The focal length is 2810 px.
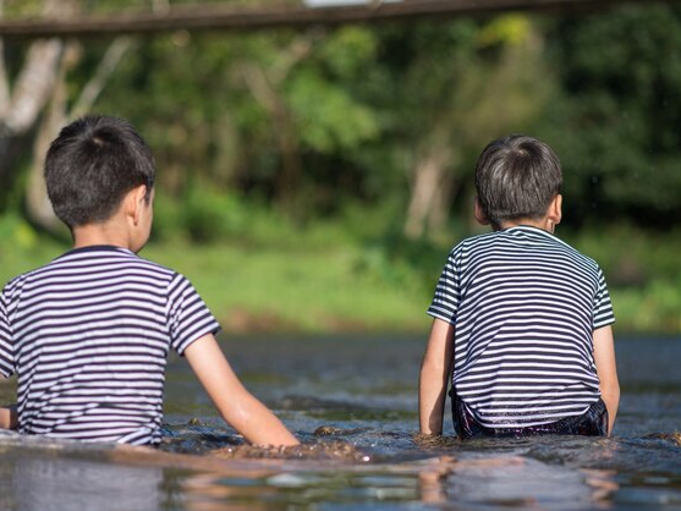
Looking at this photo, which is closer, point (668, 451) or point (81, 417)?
point (81, 417)

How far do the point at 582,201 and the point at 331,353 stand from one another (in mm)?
47832

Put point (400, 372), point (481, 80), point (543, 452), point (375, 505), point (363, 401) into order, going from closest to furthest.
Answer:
1. point (375, 505)
2. point (543, 452)
3. point (363, 401)
4. point (400, 372)
5. point (481, 80)

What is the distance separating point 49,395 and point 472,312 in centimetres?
211

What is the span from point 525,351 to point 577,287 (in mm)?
474

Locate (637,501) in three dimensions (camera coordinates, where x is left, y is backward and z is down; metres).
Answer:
(-0.82, -7.70, 0.68)

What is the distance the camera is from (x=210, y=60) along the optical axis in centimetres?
5250

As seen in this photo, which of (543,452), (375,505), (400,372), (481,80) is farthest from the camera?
(481,80)

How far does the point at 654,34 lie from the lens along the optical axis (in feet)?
215

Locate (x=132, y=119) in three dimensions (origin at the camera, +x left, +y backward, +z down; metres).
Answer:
(4.38, -59.06, -2.87)

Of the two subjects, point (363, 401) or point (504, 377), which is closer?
point (504, 377)

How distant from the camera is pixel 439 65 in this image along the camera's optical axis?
239 feet

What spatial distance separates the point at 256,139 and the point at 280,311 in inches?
1483

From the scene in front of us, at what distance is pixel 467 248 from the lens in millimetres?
10118

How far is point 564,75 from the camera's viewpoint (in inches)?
2869

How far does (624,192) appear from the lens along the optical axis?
6745 cm

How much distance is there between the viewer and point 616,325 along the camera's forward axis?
34943 millimetres

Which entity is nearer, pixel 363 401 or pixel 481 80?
pixel 363 401

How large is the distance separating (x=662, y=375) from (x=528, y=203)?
38.4 feet

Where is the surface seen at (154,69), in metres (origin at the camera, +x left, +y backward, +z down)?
(3.88, -58.59, -3.89)

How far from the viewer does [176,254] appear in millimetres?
40621

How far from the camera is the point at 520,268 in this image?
9868mm

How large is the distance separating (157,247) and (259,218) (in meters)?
10.8
